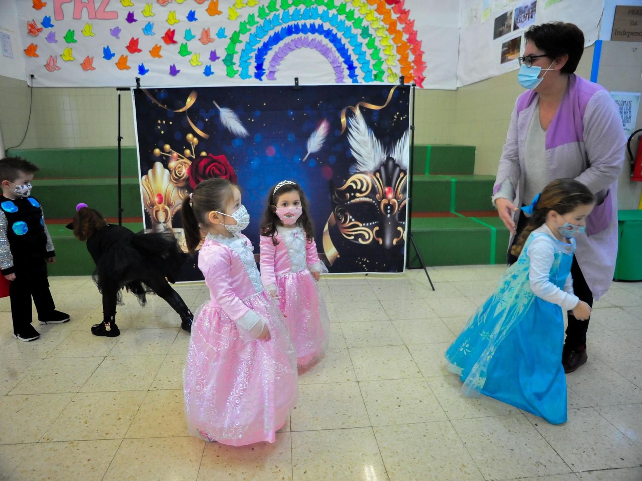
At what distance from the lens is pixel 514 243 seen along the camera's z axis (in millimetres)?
2033

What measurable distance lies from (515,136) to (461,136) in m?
3.46

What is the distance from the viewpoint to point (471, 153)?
490 cm

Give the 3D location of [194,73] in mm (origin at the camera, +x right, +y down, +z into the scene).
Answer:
(-1461, -1928, 4593)

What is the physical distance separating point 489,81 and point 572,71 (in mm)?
3049

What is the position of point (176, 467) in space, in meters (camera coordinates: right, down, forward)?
(-0.54, 0.84, 1.47)

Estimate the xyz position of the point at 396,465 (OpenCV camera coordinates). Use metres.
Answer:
(0.28, 0.83, 1.48)

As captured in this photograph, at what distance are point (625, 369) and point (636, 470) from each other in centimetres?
80

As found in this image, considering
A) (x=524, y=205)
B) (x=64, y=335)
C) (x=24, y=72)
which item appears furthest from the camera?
(x=24, y=72)

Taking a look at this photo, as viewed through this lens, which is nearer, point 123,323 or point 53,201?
point 123,323

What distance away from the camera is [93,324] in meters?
2.68

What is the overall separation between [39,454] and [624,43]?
450cm

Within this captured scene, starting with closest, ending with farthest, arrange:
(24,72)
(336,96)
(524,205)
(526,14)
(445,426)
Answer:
(445,426) < (524,205) < (336,96) < (526,14) < (24,72)

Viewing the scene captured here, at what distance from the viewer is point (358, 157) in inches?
126

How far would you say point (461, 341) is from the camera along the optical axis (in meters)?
2.01

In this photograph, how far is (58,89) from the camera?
15.7ft

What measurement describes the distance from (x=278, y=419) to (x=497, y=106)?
13.6 feet

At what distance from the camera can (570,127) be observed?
174 centimetres

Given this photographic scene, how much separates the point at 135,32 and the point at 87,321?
3.37 meters

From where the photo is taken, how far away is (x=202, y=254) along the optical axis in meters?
1.47

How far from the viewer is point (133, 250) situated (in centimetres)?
241

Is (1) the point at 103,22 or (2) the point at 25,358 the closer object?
(2) the point at 25,358

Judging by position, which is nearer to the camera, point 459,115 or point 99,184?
point 99,184
